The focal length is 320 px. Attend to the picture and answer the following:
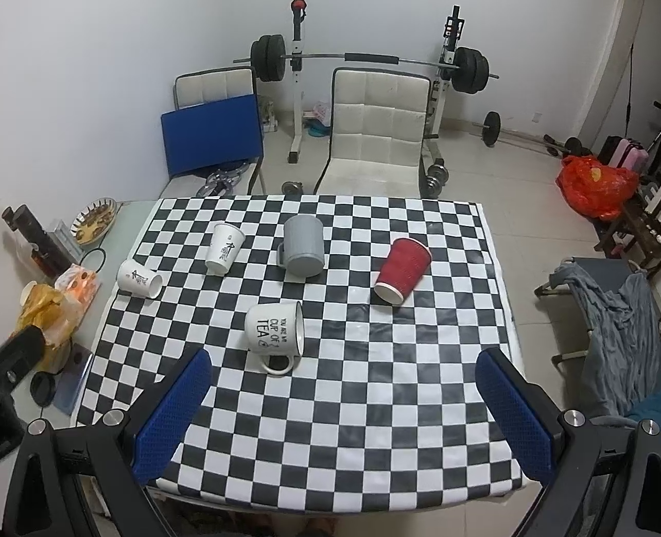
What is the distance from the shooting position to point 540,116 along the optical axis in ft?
7.090

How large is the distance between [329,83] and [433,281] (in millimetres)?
2020

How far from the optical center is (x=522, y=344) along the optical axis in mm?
1318

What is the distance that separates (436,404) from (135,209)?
3.034 feet

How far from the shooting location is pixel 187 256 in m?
0.704

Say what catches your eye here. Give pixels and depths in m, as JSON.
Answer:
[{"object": "checkered tablecloth", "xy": [345, 413], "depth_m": 0.510}, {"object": "red bag", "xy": [594, 185], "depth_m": 1.613}, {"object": "barbell rack", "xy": [366, 57], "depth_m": 1.687}, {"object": "red paper cup", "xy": [401, 271], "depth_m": 0.596}, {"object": "grey mug", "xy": [301, 246], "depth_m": 0.618}]

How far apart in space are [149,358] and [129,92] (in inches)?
40.36

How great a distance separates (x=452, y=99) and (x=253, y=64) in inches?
62.01

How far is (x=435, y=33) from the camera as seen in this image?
68.14 inches

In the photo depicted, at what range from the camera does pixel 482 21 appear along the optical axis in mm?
1590

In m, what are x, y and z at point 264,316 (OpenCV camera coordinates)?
(-0.110, 0.080, 0.516)

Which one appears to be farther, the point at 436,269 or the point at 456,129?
the point at 456,129

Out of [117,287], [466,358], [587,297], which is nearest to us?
[466,358]

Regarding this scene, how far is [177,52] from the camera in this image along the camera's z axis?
117.7 cm

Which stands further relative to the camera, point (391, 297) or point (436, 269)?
point (436, 269)

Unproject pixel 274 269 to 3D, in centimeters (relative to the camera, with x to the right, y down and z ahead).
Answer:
(-12.2, 0.1, 68.2)

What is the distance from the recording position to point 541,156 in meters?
2.283

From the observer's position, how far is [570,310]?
1.403 metres
